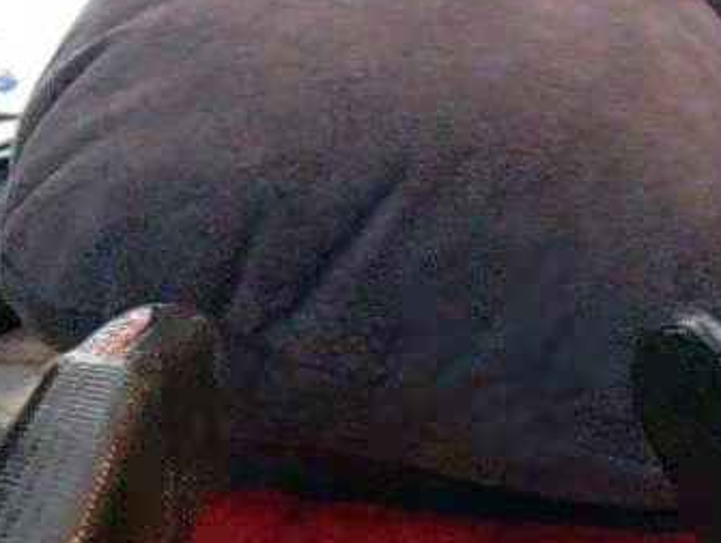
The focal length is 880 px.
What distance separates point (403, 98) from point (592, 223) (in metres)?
0.052

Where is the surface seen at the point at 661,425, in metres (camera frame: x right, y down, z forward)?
(0.036, 0.018, 0.103)

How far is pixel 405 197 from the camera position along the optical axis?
194 millimetres

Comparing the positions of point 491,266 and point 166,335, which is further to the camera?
point 491,266

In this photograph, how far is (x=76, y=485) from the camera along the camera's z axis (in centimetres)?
6.4

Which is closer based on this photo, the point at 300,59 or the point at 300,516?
the point at 300,59

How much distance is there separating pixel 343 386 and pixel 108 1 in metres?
0.133

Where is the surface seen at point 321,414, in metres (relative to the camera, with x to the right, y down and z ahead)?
(-0.010, 0.036, 0.219)

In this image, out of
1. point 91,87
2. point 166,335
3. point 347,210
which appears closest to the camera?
point 166,335

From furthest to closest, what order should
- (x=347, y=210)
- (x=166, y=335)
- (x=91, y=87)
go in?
(x=91, y=87)
(x=347, y=210)
(x=166, y=335)

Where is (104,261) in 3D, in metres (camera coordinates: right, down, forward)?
(-0.059, -0.002, 0.200)

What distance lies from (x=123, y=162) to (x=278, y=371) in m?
0.061

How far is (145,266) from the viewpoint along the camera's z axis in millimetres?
199

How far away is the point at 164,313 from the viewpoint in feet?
0.320

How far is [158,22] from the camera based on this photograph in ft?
0.744

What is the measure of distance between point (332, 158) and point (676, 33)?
0.119 meters

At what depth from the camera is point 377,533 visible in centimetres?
24.3

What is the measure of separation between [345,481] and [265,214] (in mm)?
89

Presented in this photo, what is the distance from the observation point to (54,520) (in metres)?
0.061

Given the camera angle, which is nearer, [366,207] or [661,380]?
[661,380]

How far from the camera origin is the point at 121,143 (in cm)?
20.4

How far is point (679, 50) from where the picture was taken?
24.1 centimetres

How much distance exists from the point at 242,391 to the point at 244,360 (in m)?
0.011
